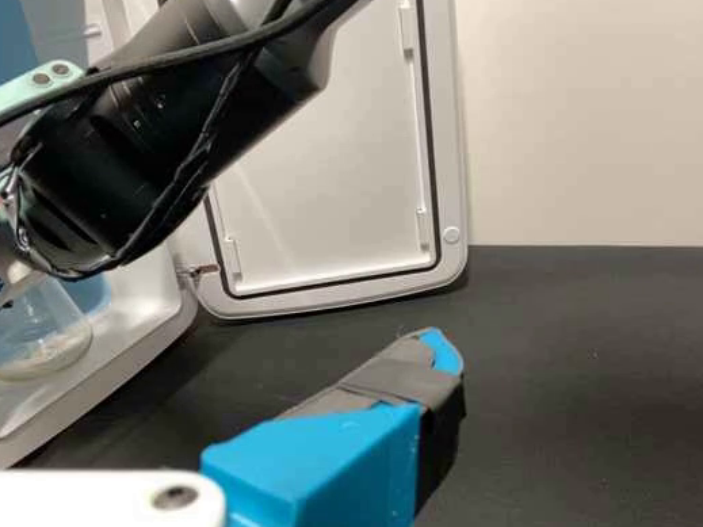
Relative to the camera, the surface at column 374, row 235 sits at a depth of 0.589m.
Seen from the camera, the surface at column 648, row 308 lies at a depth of 0.526m.
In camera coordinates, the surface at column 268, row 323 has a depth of 0.592m.
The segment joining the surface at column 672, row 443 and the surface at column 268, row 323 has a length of 0.359m.
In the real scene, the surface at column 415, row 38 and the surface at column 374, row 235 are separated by 0.178m, point to point.
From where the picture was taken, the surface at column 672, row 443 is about 0.361m away.
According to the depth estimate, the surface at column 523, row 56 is 0.633m from the camera.
